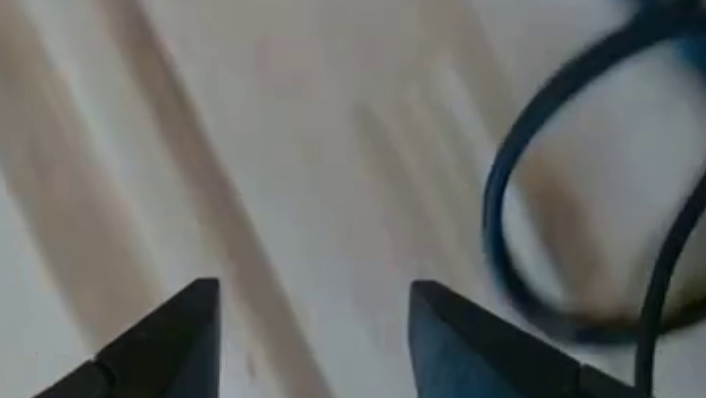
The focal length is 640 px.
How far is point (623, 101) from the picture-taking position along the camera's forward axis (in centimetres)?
21.3

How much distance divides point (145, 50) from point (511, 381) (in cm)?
19.6

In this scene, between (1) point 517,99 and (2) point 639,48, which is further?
(1) point 517,99

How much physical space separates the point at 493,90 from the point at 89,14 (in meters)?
0.15

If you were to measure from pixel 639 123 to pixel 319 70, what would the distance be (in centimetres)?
10.3

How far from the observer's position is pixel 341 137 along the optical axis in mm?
225

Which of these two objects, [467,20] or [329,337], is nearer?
[467,20]

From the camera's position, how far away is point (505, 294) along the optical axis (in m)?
0.21

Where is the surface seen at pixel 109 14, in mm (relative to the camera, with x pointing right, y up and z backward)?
(-90, 68, -229)

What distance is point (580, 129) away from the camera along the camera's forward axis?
0.709 feet

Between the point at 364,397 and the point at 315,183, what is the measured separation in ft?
0.27

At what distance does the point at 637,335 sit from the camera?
216 mm

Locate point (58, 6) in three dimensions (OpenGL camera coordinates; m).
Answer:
(-0.111, 0.073, -0.230)

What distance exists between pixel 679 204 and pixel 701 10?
0.06 meters

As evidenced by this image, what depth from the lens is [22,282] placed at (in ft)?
0.82

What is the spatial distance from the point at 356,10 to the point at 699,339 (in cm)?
15.4

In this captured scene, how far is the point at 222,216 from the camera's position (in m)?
0.23

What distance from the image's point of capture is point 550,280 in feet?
0.74

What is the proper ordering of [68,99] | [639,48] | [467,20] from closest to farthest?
[639,48] → [467,20] → [68,99]

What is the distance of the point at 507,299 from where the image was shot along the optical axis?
8.70 inches

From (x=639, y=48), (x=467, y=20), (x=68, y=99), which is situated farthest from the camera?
(x=68, y=99)

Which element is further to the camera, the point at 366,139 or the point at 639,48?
the point at 366,139

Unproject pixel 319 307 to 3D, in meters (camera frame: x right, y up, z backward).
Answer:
(-0.013, -0.040, -0.236)
